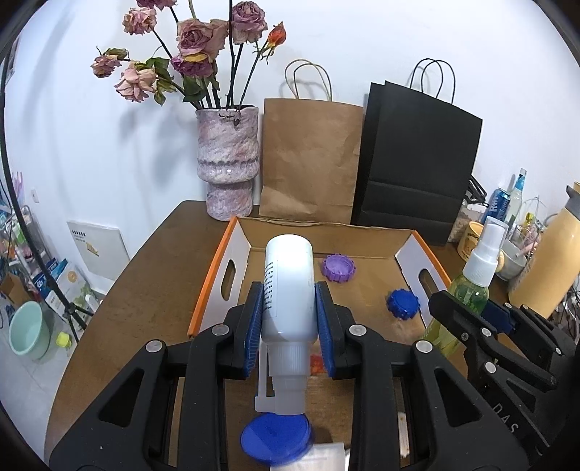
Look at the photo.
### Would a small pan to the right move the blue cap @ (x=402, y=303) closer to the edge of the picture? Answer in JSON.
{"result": "no"}

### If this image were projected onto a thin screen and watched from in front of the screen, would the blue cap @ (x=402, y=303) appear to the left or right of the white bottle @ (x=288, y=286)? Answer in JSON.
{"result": "right"}

